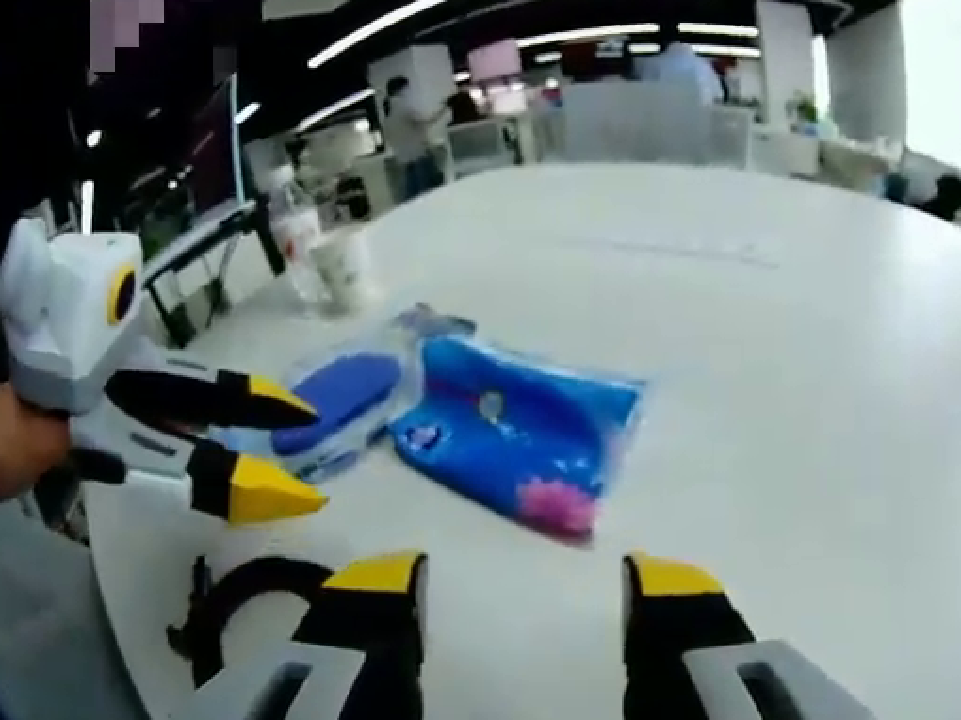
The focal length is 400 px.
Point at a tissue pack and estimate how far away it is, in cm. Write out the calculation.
Position in the image: (509, 432)
Endpoints: (480, 503), (532, 364)
Apparent span = sqrt((532 - 480)**2 + (503 - 364)**2) = 148 px
True span ~ 7.7 cm
Distance = focal length * true span / apparent span = 400 * 7.7 / 148 = 20.8 cm
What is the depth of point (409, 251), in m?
0.526
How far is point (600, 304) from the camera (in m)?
0.321
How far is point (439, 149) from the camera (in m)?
2.691
